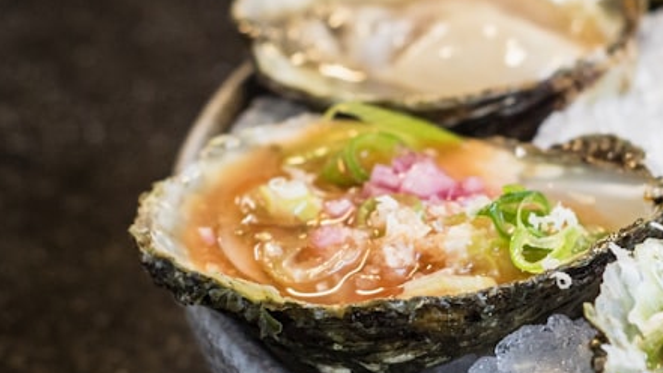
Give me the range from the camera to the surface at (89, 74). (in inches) 23.5 inches.
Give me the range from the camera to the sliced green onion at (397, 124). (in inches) 17.1 inches.
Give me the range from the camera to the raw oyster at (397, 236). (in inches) 15.8 inches.
